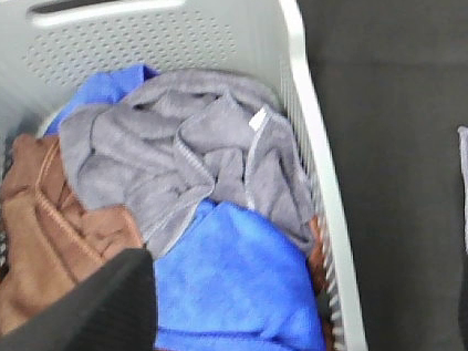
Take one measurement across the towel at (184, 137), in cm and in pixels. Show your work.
True span: about 13.6 cm
Opposite edges: (182, 71), (188, 224)
Span in pixels = sqrt((188 - 182)^2 + (224 - 71)^2) = 153 px
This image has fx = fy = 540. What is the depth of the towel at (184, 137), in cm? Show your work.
Distance from the camera = focal length * true span / span in pixels = 540 * 13.6 / 153 = 48.0 cm
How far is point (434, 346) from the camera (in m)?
0.46
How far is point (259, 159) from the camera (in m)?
0.46
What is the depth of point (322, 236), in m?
0.41
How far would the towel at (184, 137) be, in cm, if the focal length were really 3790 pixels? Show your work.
Distance from the camera = focal length * true span / span in pixels = 3790 * 13.6 / 153 = 336.9 cm
